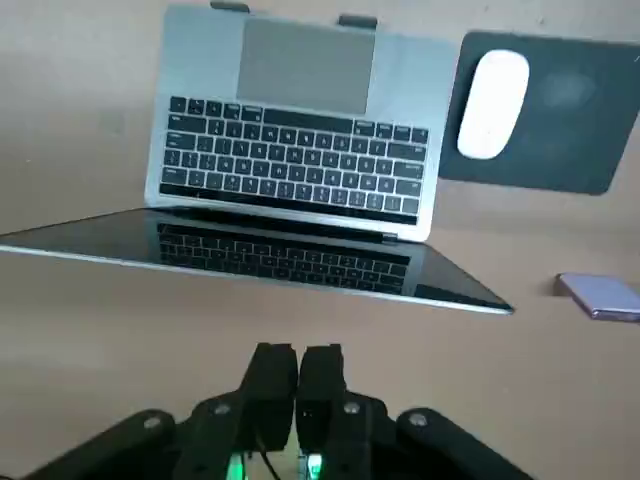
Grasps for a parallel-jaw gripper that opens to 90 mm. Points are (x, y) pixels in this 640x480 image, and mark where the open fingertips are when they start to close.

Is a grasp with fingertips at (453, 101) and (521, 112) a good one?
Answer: Yes

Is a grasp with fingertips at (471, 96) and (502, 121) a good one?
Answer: No

